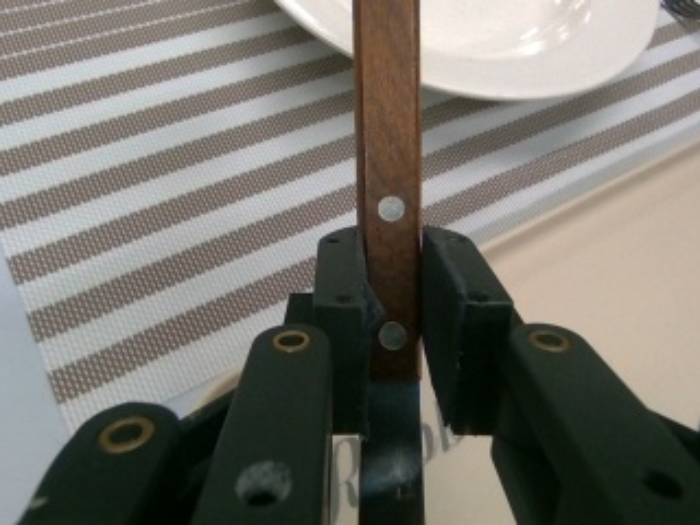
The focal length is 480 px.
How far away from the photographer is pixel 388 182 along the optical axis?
0.317ft

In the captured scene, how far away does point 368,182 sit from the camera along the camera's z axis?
9.6 cm

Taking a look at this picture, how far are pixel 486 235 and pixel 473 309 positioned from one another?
0.448 feet

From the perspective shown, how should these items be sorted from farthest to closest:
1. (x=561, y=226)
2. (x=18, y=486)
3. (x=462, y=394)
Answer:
(x=561, y=226) > (x=18, y=486) > (x=462, y=394)

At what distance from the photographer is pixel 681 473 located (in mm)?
50

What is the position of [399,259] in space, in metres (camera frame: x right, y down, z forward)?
(0.010, -0.001, 0.098)

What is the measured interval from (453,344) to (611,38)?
213 millimetres

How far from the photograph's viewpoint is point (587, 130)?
0.241 metres

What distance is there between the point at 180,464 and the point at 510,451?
5.0 cm

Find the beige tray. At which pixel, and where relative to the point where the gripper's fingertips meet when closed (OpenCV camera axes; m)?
(668,239), offset (0.138, -0.018, 0.105)

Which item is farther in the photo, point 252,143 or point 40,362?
point 252,143

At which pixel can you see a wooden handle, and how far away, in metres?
[388, 141], 0.096 metres

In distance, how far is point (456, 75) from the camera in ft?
0.631

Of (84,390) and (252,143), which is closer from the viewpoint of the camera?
(84,390)

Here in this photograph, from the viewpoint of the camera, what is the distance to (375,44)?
0.095m

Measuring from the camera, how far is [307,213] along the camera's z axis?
194mm

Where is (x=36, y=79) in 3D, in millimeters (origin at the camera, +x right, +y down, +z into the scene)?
(-132, -77, 196)

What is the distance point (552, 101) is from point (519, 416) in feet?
0.711

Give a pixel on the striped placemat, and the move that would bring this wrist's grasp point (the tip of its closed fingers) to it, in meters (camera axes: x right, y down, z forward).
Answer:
(152, 197), offset (-0.086, -0.033, 0.072)

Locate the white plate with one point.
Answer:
(491, 51)

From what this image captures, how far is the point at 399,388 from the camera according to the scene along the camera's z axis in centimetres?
9.8
